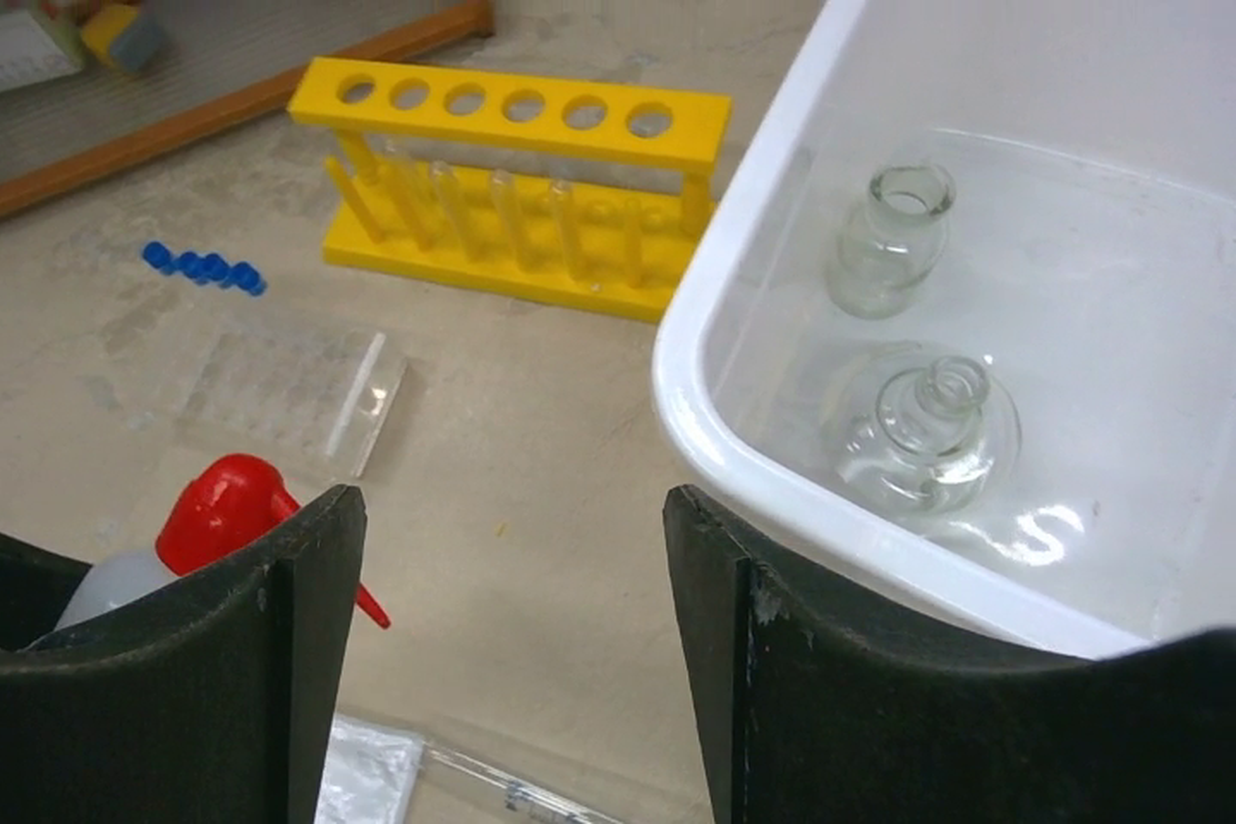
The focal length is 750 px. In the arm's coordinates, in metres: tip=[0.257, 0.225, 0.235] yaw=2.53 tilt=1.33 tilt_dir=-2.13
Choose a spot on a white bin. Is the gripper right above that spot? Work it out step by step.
White bin: pixel (1061, 95)
Spot straight below the gripper: (617, 650)
Gap right in the picture: about 0.243 m
Gap up in the picture: about 0.255 m
Picture right, in the arm's axes = (cos(yaw), sin(yaw)) = (cos(2.53), sin(2.53)) = (-0.819, 0.574)
Picture up, in the arm's axes = (-sin(yaw), cos(yaw)) = (-0.574, -0.819)
Move = gap right * picture right + gap up * picture up = 0.243 * (-0.819, 0.574) + 0.255 * (-0.574, -0.819) = (-0.345, -0.069) m
New position = tip + move = (0.257, 0.225) + (-0.345, -0.069) = (-0.088, 0.156) m
Distance to move = sqrt((-0.345)^2 + (-0.069)^2) = 0.352 m
Lined up (within 0.02 m)? 0.352 >= 0.02, so no
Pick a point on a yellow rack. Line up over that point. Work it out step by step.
Yellow rack: pixel (555, 241)
Spot straight below the gripper: (617, 650)
Gap right in the picture: about -0.019 m
Gap up in the picture: about 0.213 m
Picture right, in the arm's axes = (cos(yaw), sin(yaw)) = (cos(2.53), sin(2.53)) = (-0.819, 0.574)
Picture up, in the arm's axes = (-sin(yaw), cos(yaw)) = (-0.574, -0.819)
Move = gap right * picture right + gap up * picture up = -0.019 * (-0.819, 0.574) + 0.213 * (-0.574, -0.819) = (-0.107, -0.185) m
New position = tip + move = (0.257, 0.225) + (-0.107, -0.185) = (0.150, 0.040) m
Distance to move = sqrt((-0.107)^2 + (-0.185)^2) = 0.214 m
Lined up already (within 0.02 m)? 0.214 >= 0.02, so no
